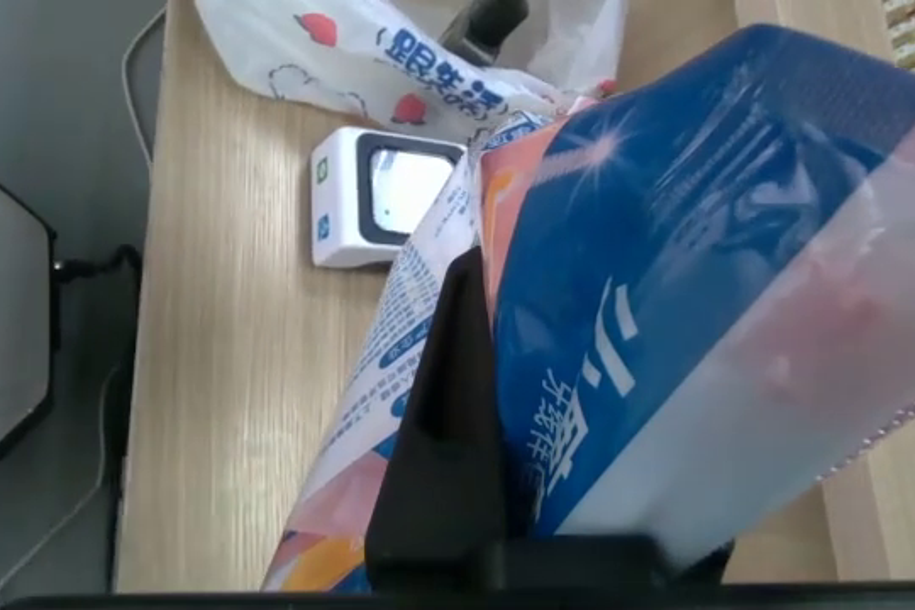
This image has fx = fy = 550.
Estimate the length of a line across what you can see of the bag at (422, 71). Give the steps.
Real size ≈ 30.3 cm
Edge pixels: (229, 71), (614, 71)
Size in the image = 614 - 229 = 385 px
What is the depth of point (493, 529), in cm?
6.6
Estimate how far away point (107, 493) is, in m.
0.901
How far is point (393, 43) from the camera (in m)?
0.375
